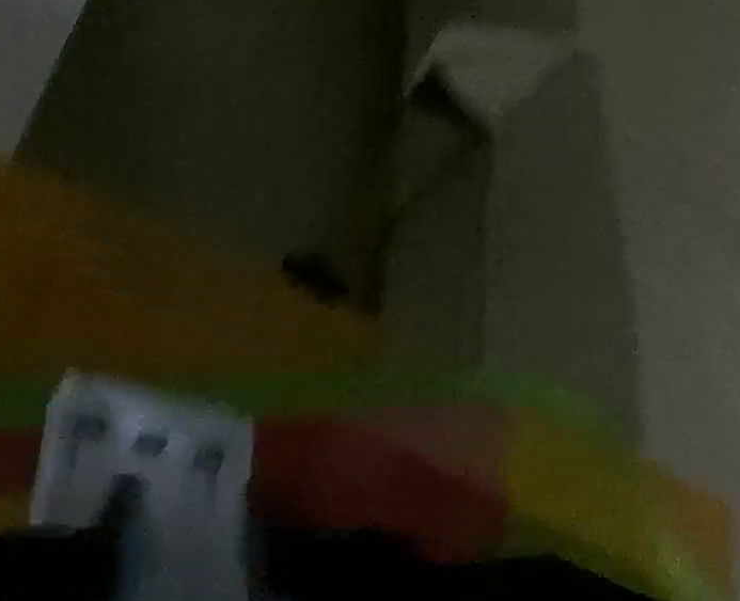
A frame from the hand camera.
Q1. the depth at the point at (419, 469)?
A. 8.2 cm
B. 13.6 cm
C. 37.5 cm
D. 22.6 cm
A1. D.

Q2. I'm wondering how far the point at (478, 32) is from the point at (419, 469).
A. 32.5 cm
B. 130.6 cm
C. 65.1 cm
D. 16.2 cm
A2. C.

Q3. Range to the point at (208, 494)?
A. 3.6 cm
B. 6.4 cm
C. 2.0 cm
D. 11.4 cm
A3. D.

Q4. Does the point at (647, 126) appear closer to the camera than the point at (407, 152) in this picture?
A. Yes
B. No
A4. A.

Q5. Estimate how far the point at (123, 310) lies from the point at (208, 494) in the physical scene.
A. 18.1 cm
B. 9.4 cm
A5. B.

